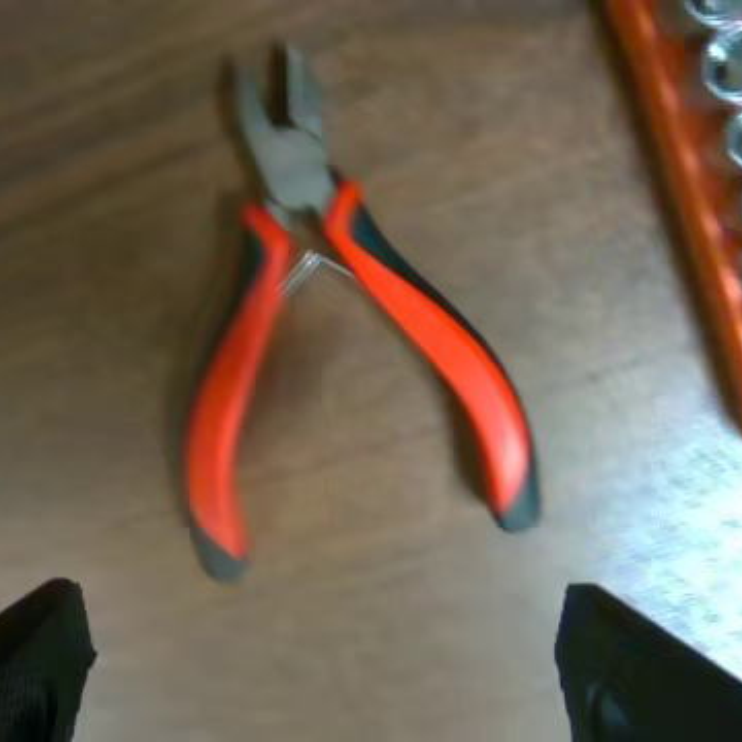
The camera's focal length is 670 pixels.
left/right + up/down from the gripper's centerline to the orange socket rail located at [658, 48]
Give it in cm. right by 6.4 and up by 7.4
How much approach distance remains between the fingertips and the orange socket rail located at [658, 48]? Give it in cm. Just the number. 6.6
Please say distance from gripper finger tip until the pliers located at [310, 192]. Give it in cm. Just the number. 8.2
